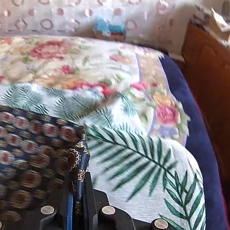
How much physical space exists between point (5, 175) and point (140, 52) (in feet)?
3.68

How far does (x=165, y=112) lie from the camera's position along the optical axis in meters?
0.66

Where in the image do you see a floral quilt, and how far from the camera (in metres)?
(63,61), 0.840 metres

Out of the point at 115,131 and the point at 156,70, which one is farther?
the point at 156,70

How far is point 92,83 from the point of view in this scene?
71.5 centimetres

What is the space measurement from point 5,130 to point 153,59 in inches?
41.09

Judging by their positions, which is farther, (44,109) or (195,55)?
(195,55)

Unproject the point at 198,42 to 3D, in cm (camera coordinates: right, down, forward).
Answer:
(84.3, -70.4, 140.4)

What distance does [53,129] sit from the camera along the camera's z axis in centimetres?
16.1

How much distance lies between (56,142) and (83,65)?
75.2 centimetres

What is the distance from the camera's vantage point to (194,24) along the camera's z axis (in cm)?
146.3

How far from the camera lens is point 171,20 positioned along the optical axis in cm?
153.5

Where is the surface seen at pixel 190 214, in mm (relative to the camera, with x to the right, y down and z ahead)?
(76, 86, 128)

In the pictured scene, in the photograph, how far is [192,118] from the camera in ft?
2.22

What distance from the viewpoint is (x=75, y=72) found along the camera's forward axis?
77.5 cm

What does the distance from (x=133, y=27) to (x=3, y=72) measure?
4.500 ft

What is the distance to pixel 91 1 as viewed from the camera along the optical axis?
1.45 meters
